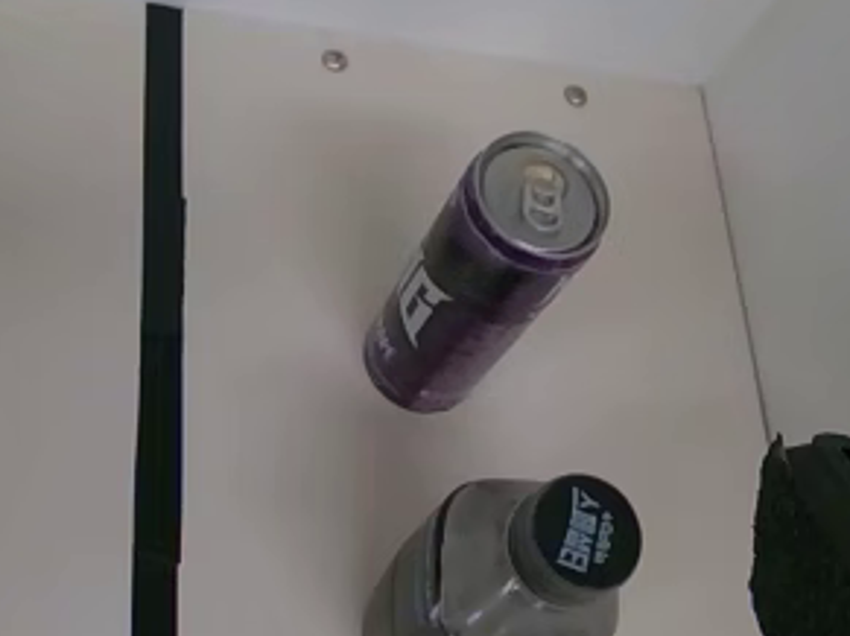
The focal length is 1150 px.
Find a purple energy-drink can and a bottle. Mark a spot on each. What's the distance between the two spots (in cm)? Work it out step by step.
Purple energy-drink can: pixel (518, 226), depth: about 41.7 cm
Bottle: pixel (498, 596), depth: about 37.8 cm
Difference across the image: about 12.8 cm
Depth difference = 41.7 - 37.8 = 3.9 cm
Total distance = sqrt(difference across the image^2 + depth difference^2) = sqrt(12.8^2 + 3.9^2) = 13.4 cm
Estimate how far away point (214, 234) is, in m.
0.546
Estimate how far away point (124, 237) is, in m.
0.530
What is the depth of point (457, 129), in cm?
61.8
